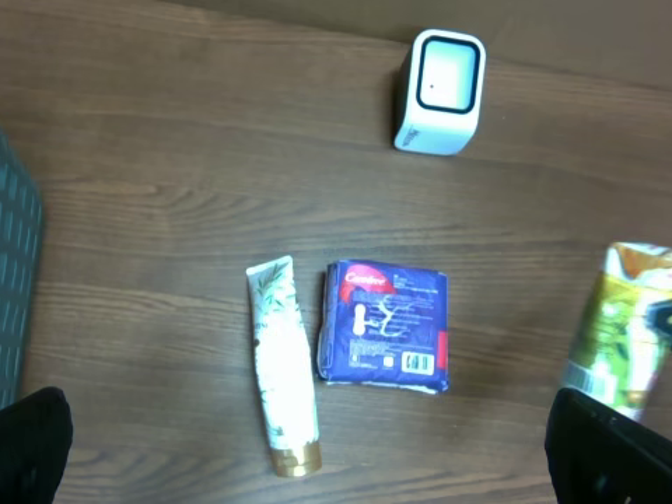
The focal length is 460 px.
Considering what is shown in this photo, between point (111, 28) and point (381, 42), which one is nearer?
point (111, 28)

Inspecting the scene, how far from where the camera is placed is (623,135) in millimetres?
674

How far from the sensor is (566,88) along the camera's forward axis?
2.208 feet

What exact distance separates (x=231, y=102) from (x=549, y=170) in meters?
0.43

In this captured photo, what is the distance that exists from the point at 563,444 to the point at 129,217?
0.49m

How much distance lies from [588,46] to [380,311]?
1.546ft

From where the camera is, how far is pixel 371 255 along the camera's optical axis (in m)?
0.54

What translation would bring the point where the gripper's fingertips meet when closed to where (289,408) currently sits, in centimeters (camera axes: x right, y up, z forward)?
(-3.8, -11.6, 33.9)

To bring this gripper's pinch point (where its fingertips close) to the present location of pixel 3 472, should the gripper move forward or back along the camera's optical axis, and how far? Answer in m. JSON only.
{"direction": "back", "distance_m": 0.022}

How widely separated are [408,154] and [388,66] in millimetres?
129

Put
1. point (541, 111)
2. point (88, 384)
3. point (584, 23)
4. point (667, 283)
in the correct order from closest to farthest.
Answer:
point (667, 283)
point (88, 384)
point (584, 23)
point (541, 111)

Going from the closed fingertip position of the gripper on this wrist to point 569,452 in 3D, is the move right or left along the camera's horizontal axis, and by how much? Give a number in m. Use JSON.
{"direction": "right", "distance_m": 0.051}

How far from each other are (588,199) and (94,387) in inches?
25.49

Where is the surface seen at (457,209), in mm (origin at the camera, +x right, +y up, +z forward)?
(151, 54, 585)

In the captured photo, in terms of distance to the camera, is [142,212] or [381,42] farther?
[381,42]

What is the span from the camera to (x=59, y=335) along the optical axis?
0.44 meters

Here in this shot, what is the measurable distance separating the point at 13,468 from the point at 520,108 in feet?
2.27

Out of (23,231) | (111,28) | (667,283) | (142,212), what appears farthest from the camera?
(111,28)

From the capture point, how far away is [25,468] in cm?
7.8

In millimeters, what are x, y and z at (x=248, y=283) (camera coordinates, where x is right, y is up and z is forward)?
(-98, -35, 500)

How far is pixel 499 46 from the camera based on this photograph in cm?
63.1

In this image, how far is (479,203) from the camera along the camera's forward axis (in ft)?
1.95

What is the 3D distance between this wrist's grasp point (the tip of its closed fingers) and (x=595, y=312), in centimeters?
33.2

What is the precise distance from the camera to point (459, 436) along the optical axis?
51.3cm

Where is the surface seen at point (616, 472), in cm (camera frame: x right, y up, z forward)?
(4.4, -3.5, 7.4)

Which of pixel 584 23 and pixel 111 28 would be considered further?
pixel 584 23

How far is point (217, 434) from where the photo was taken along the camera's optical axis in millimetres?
456
